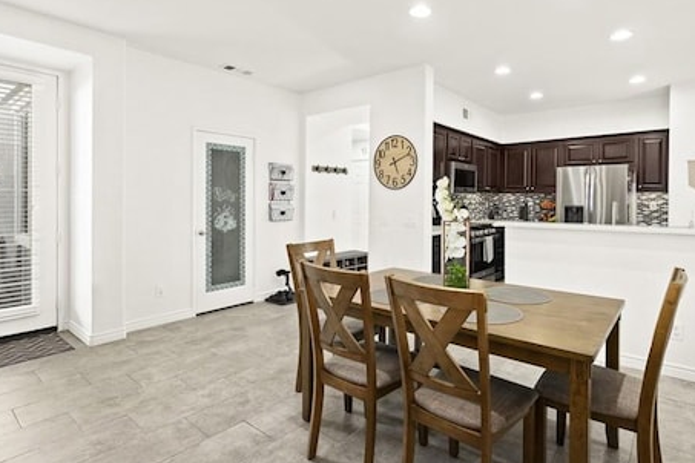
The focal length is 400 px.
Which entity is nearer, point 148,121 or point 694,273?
point 694,273

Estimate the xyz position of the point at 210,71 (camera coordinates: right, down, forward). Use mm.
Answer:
(-1518, -1830, 4560)

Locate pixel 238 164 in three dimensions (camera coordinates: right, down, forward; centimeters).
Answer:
(-129, -83, 497)

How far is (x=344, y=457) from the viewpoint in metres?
2.16

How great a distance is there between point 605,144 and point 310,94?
4.28m

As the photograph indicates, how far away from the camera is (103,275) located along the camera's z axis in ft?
12.5

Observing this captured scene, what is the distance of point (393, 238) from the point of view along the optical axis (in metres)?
4.42

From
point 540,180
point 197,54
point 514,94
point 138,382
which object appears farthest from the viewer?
point 540,180

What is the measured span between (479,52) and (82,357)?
14.3 feet

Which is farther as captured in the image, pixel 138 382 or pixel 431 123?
pixel 431 123

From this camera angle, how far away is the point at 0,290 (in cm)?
386

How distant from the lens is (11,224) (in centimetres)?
387

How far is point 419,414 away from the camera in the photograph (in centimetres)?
177

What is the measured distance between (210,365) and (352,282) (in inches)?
78.4

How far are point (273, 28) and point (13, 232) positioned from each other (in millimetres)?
2926

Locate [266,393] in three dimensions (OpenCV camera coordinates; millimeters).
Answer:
(-520, 1055, 2863)

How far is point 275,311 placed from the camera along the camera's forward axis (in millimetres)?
4798

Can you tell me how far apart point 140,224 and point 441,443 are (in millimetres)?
3465

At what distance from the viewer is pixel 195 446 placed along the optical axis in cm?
231

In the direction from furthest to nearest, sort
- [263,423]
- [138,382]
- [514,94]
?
[514,94], [138,382], [263,423]

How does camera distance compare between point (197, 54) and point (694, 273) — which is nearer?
point (694, 273)

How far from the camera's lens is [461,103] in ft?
17.4

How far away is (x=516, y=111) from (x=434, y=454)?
5.54 metres
